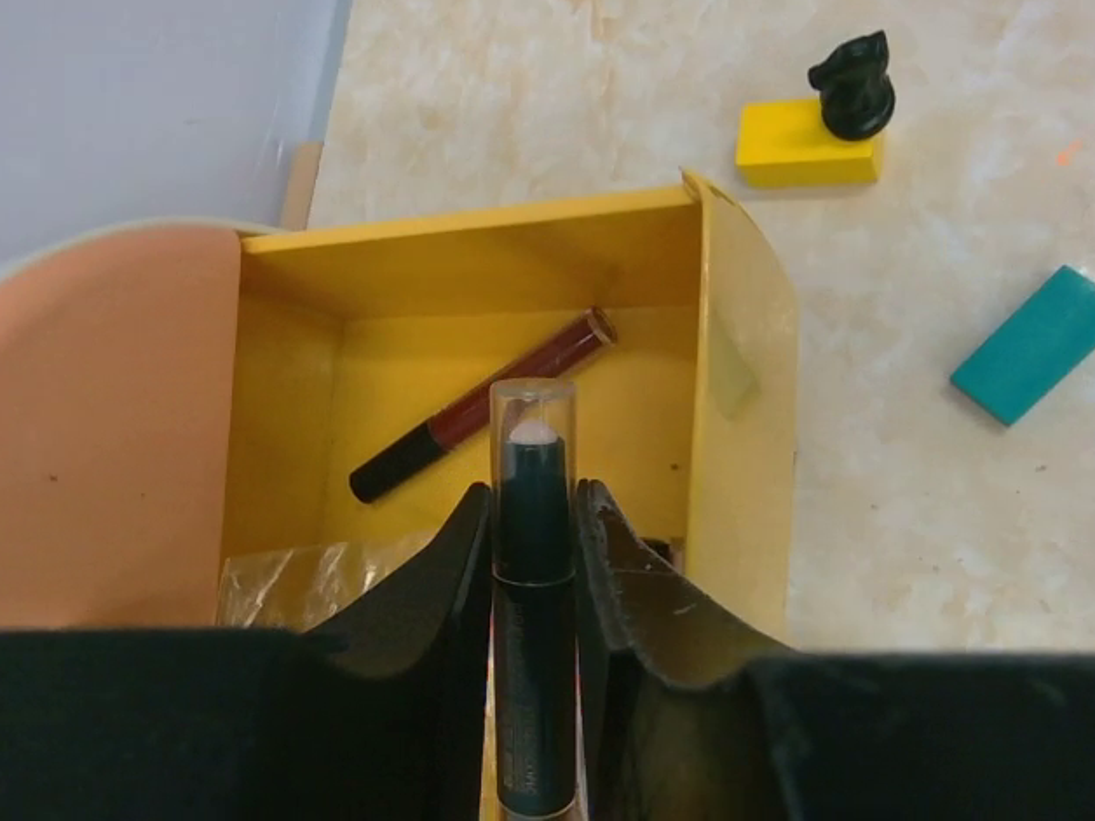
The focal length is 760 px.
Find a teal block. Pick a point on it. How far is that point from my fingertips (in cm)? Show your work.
Where the fingertips would meet: at (537, 501), depth ≈ 14.9 cm
Teal block: at (1071, 314), depth ≈ 24.1 cm
Forward = object depth - fingertip depth = 24.1 - 14.9 = 9.2 cm
Right of the fingertips ≈ 17.2 cm
Down from the fingertips ≈ -4.8 cm
Total distance = sqrt(forward^2 + right^2 + down^2) = sqrt(9.2^2 + 17.2^2 + (-4.8)^2) = 20.1 cm
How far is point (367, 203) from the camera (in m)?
0.425
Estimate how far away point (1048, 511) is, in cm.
24.8
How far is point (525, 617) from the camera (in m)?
0.124
